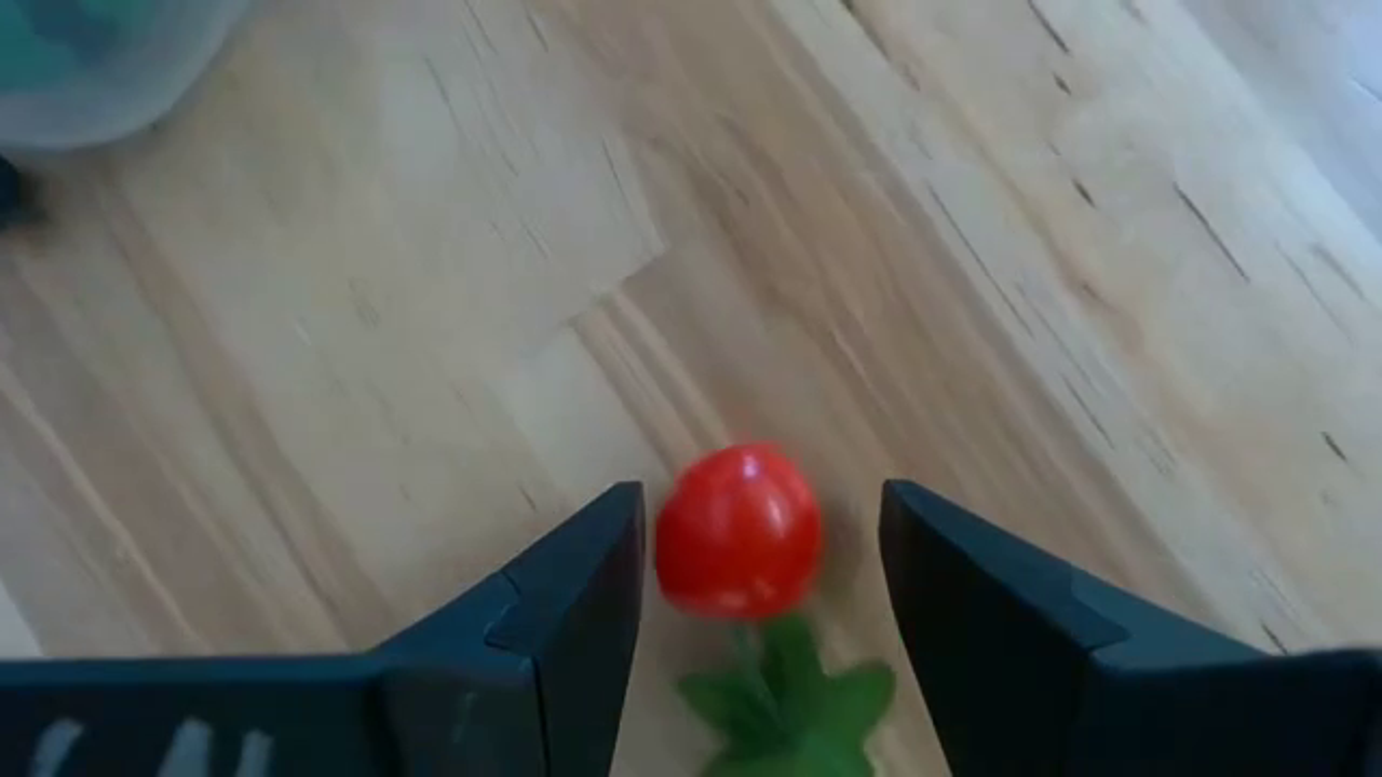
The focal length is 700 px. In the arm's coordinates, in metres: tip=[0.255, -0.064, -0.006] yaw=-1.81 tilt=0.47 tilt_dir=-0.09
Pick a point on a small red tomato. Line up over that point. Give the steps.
Small red tomato: at (737, 562)
Where the gripper would land: (770, 511)
Error right in the picture ≈ -0.004 m
Error up in the picture ≈ -0.007 m
Picture right, in the arm's axes = (cos(yaw), sin(yaw)) = (cos(-1.81), sin(-1.81)) = (-0.237, -0.972)
Picture up, in the arm's axes = (-sin(yaw), cos(yaw)) = (0.972, -0.237)
Move = error right * picture right + error up * picture up = -0.004 * (-0.237, -0.972) + (-0.007) * (0.972, -0.237) = (-0.006, 0.006) m
New position = tip + move = (0.255, -0.064) + (-0.006, 0.006) = (0.249, -0.058) m
Length of the move = sqrt((-0.006)^2 + 0.006^2) = 0.008 m
Already lined up (within 0.02 m)? 0.008 < 0.02, so yes
